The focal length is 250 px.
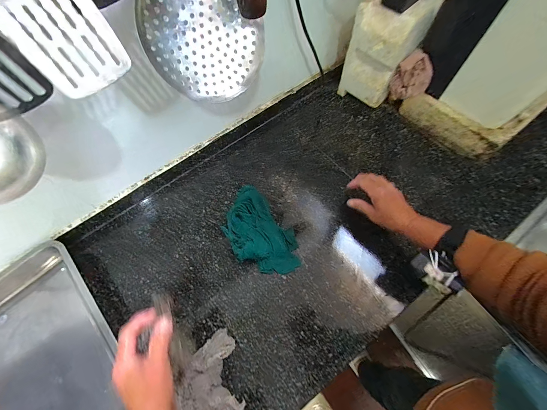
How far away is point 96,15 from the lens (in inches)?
8.60

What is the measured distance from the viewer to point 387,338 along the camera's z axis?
1021 millimetres

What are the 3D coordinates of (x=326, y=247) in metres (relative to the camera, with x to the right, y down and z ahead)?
(0.106, 0.085, 0.493)

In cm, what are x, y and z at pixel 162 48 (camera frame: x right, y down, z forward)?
(-13.0, -18.4, 29.2)

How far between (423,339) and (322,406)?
23.17 inches

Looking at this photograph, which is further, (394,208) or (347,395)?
(347,395)

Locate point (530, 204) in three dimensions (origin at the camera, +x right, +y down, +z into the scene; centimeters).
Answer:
(52.8, -0.2, 51.1)

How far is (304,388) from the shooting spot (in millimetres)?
402

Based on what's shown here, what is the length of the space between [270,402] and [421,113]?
0.652m

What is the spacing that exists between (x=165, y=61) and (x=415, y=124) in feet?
1.829

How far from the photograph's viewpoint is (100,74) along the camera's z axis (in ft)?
0.765

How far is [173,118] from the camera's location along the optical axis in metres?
0.491

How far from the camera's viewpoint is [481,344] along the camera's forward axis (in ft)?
1.847

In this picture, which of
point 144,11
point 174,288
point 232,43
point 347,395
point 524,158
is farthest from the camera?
point 347,395

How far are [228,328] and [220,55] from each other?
1.420ft

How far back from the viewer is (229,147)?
0.609m

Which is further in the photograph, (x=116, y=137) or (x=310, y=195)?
(x=310, y=195)

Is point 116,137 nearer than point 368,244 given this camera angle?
Yes

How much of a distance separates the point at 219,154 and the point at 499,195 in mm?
622

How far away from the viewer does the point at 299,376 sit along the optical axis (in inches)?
16.13

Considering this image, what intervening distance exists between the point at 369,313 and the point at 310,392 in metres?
0.161

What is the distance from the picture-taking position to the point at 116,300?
47.8cm

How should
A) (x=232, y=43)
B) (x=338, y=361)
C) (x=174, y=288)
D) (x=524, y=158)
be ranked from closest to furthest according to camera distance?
(x=232, y=43) < (x=338, y=361) < (x=174, y=288) < (x=524, y=158)
